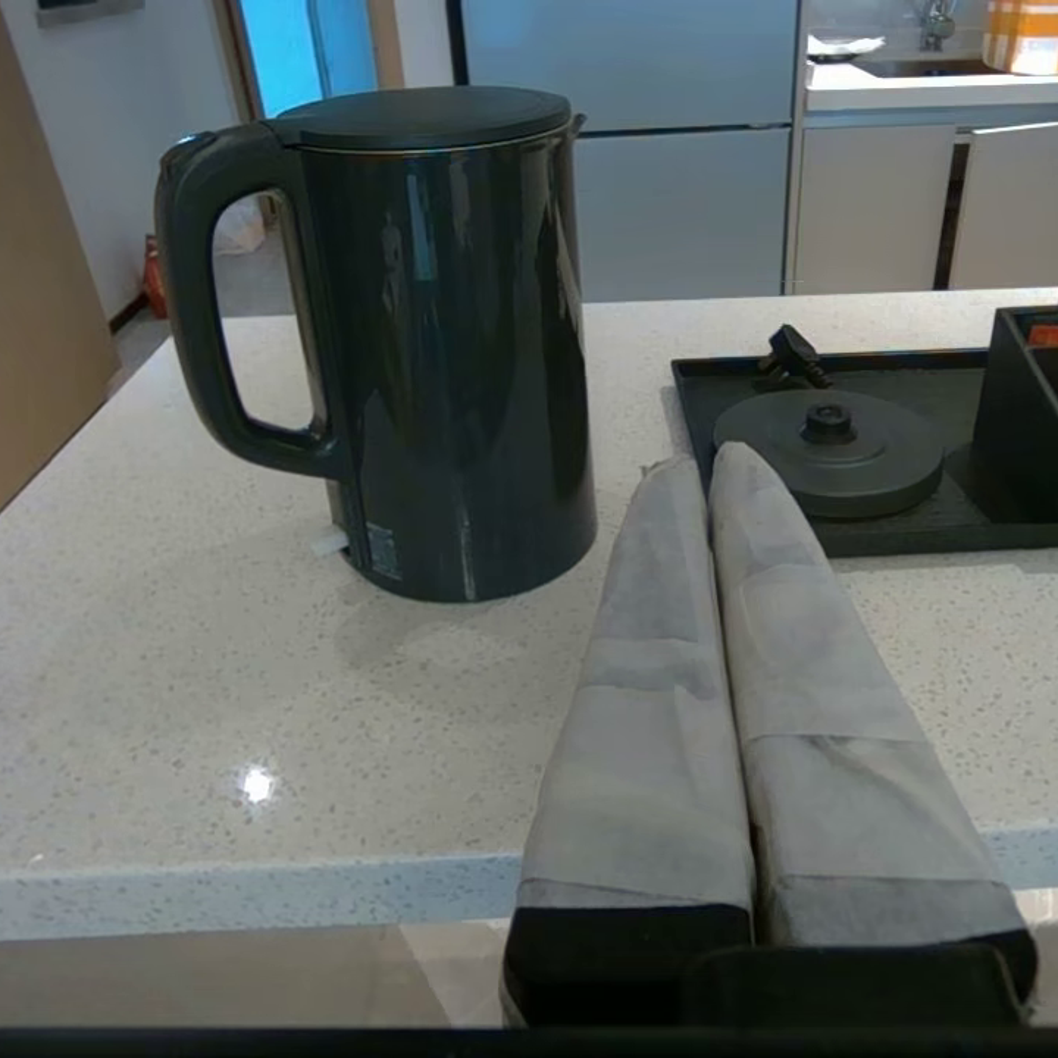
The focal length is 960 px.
* **the black kettle width (real):** 7.0 in.
* **depth at the kettle tray:** 20.1 in.
* **the black kettle depth from viewpoint:** 16.4 in.
